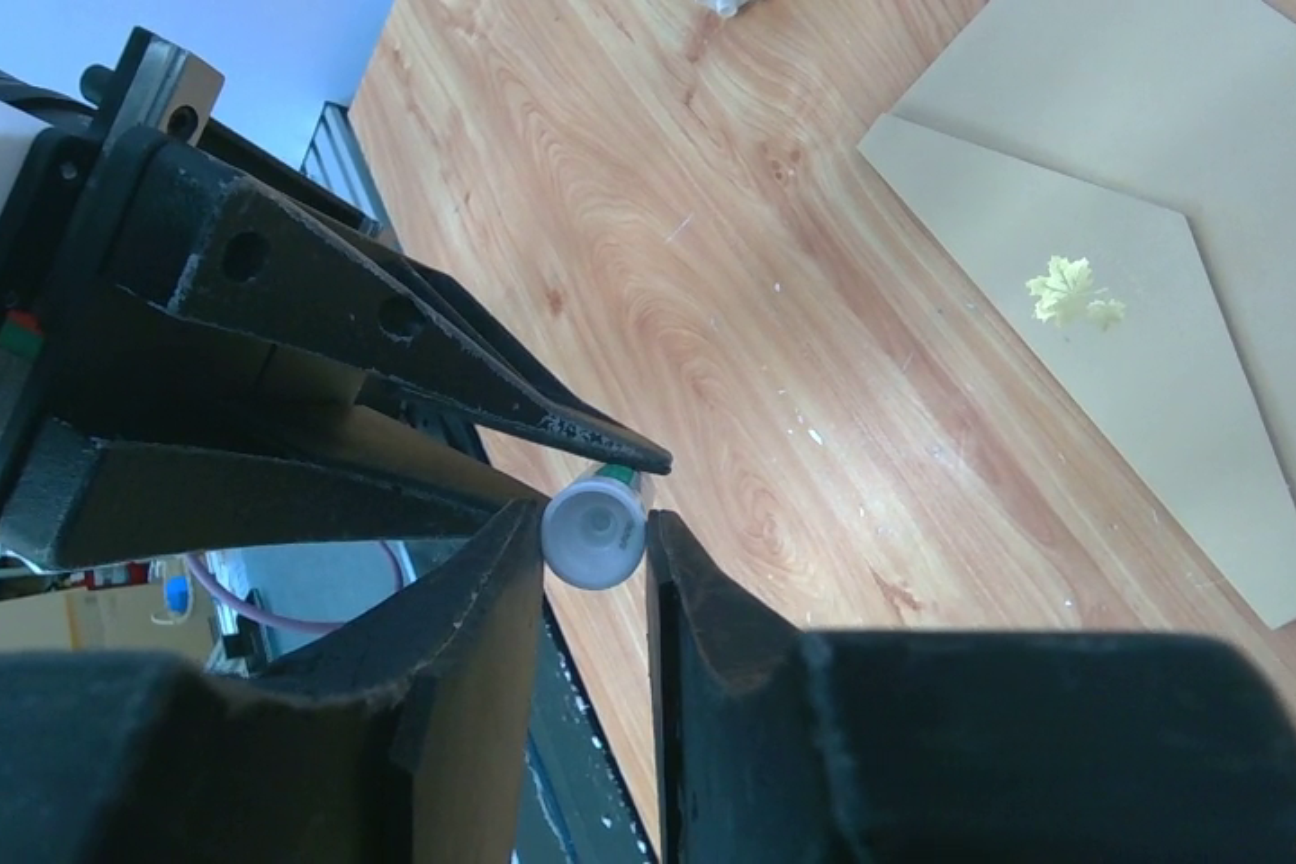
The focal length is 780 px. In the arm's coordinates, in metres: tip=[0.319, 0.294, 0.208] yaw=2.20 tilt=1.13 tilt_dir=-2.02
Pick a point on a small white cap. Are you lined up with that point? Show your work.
Small white cap: at (591, 521)
Spot straight below the gripper: (979, 490)
Gap right in the image ≈ 0.007 m (as if seen from straight overhead; perspective puts the point's pixel left of the landing spot)
Gap up in the image ≈ 0.001 m
Image right, in the arm's axes = (cos(yaw), sin(yaw)) = (cos(2.20), sin(2.20)) = (-0.589, 0.808)
Image up, in the arm's axes = (-sin(yaw), cos(yaw)) = (-0.808, -0.589)
Move = gap right × image right + gap up × image up = 0.007 × (-0.589, 0.808) + 0.001 × (-0.808, -0.589) = (-0.005, 0.005) m
Goal = tip + move = (0.319, 0.294) + (-0.005, 0.005) = (0.314, 0.299) m
Length of the move = √((-0.005)² + 0.005²) = 0.007 m
Lined up (within 0.02 m)? 0.007 < 0.02, so yes
